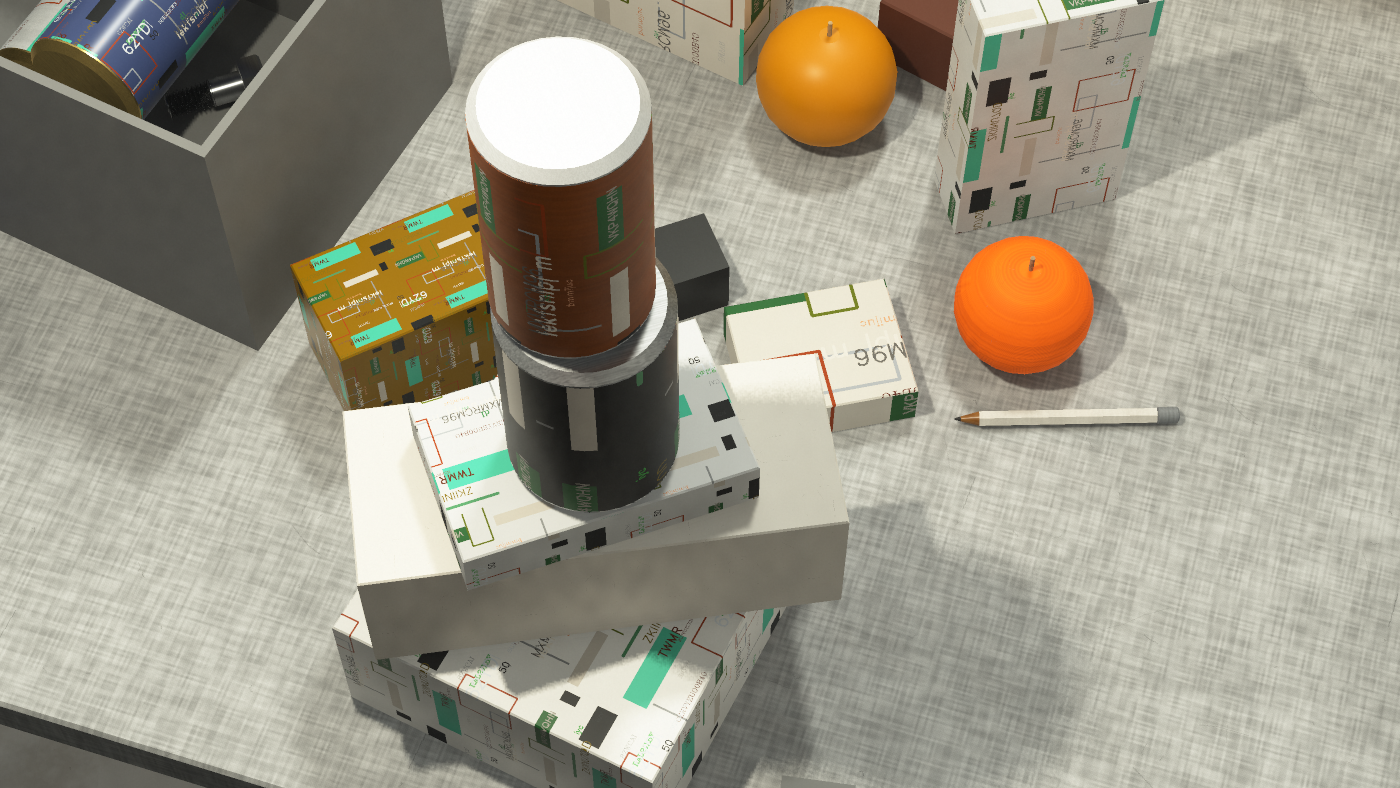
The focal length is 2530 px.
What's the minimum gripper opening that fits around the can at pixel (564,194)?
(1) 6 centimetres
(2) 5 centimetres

(1)

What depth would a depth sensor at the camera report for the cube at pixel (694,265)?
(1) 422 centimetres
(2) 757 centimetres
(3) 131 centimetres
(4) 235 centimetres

(3)

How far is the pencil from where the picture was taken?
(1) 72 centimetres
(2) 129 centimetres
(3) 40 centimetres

(2)

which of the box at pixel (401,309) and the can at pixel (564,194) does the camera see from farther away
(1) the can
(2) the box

(2)

